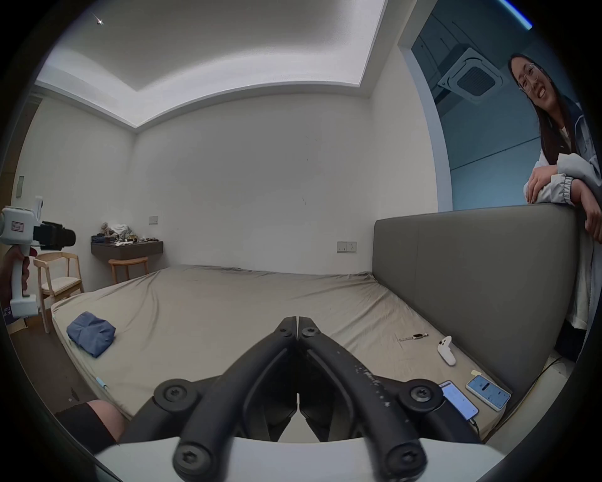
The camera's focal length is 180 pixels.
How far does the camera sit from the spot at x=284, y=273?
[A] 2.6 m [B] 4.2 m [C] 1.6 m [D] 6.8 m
C

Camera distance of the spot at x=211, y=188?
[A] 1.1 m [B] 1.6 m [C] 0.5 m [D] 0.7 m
B

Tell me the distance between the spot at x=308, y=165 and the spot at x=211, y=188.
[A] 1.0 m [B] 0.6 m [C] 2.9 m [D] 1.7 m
A

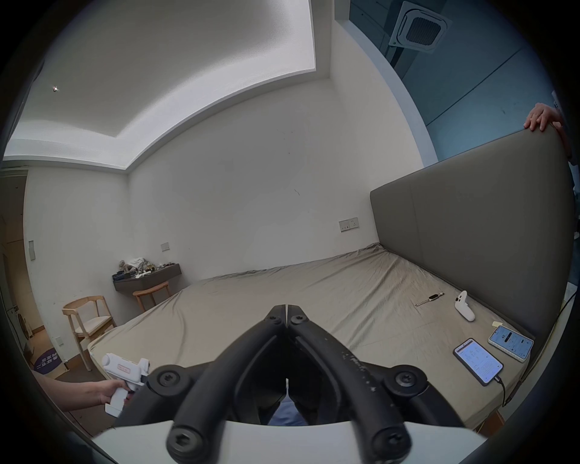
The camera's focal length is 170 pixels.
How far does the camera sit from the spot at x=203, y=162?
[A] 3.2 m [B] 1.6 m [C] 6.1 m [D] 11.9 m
B

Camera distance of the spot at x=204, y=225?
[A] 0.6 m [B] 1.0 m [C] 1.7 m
C

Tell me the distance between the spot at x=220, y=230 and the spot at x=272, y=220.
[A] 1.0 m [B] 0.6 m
B

